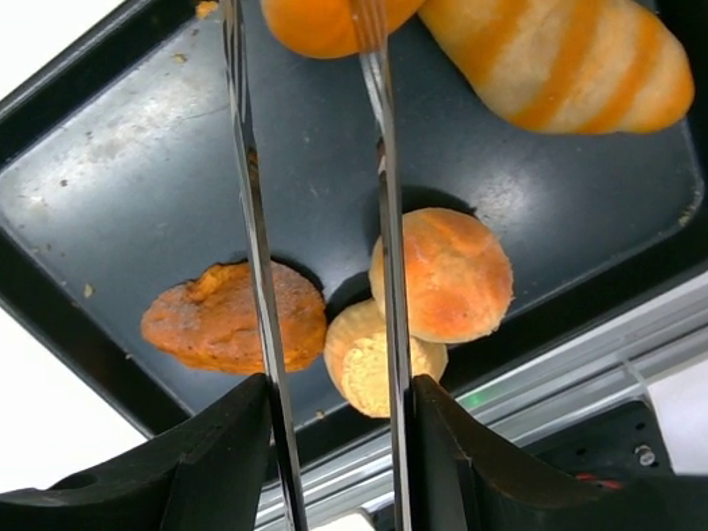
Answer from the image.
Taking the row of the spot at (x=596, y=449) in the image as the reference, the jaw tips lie above it.
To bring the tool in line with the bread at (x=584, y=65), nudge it right.
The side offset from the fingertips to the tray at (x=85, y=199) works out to 0.128 metres to the left.
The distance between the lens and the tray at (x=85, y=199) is 0.254 metres.
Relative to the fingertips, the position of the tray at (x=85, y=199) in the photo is higher.
